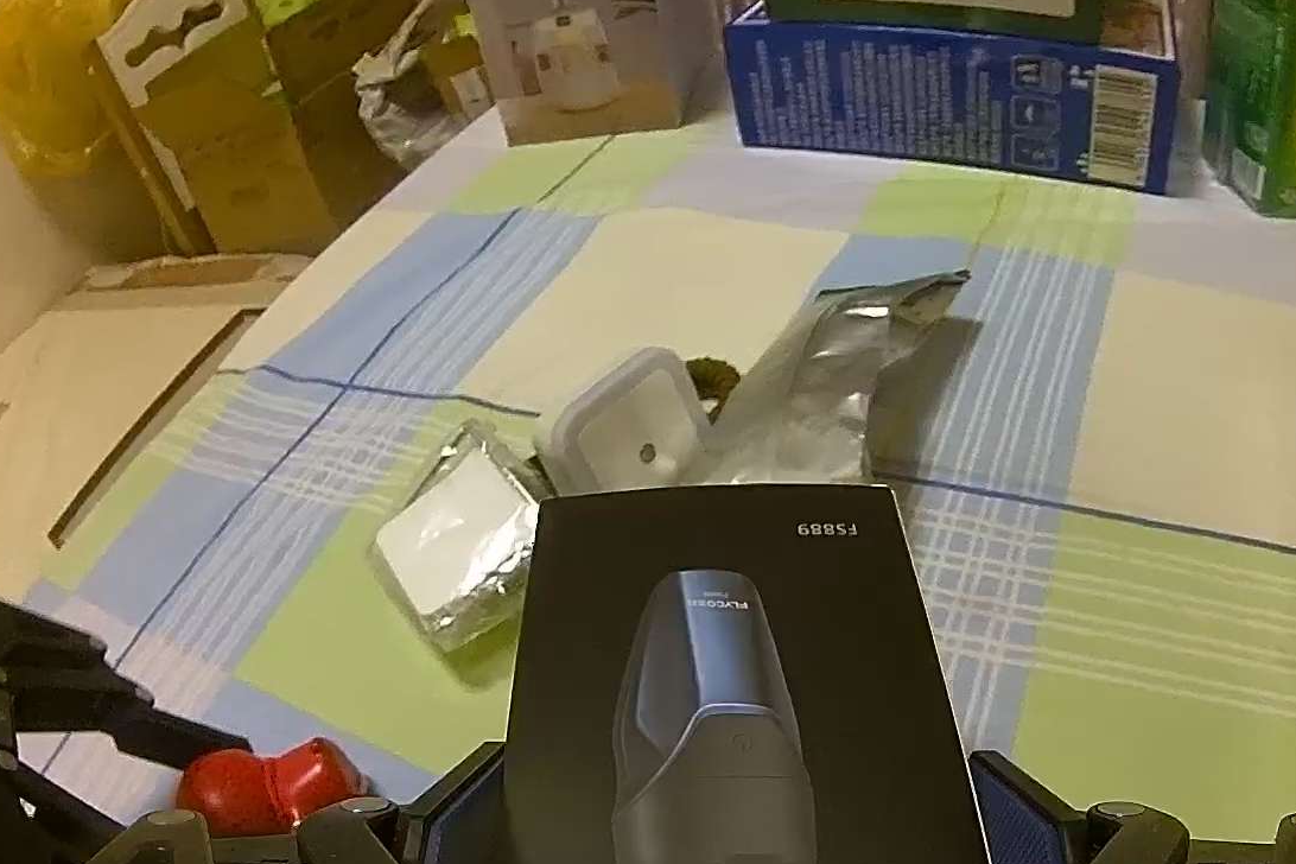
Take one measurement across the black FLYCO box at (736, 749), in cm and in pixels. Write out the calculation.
Physical size ≈ 7.0 cm
Edges: (506, 742), (963, 756)
Apparent size = √((963 − 506)² + (756 − 742)²) = 457 px
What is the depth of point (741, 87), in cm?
51.7
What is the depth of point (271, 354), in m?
0.476
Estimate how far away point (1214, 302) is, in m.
0.398
